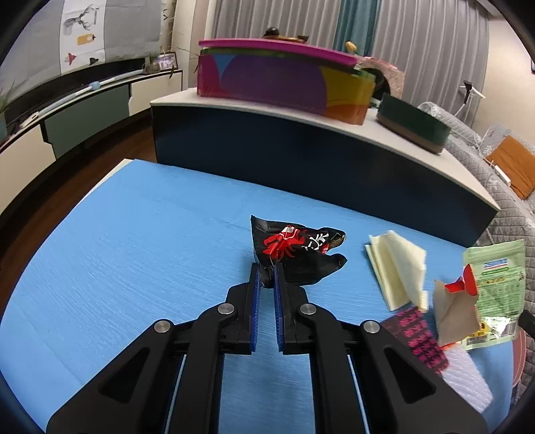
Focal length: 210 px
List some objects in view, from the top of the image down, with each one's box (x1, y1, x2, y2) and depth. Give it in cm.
colorful storage box: [197, 39, 375, 125], 19.6 cm
picture frame: [151, 52, 178, 71], 108.4 cm
dark green tray: [377, 94, 451, 154], 23.0 cm
folded cream cloth: [365, 230, 428, 311], 16.4 cm
black pink patterned fabric: [381, 306, 449, 374], 12.1 cm

